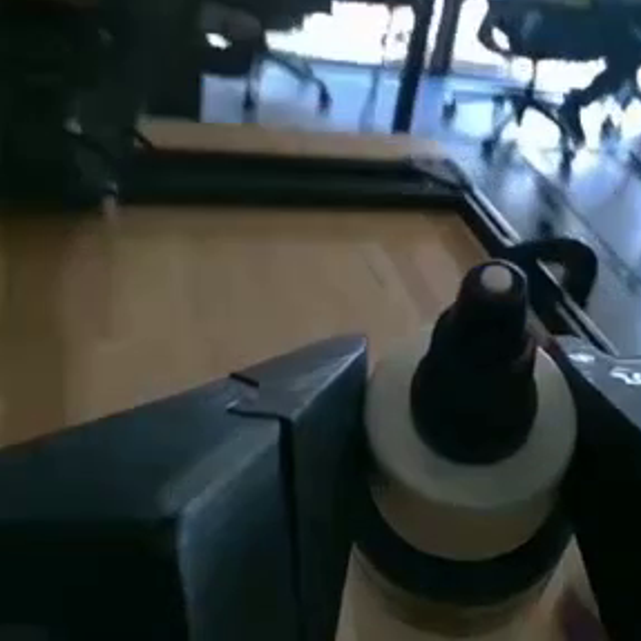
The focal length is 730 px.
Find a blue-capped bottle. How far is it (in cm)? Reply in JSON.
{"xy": [476, 405], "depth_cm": 8.2}
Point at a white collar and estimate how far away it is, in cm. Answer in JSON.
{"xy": [456, 505], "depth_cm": 8.3}
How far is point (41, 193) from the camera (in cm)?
54.8
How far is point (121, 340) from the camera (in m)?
0.44
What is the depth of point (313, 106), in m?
3.16
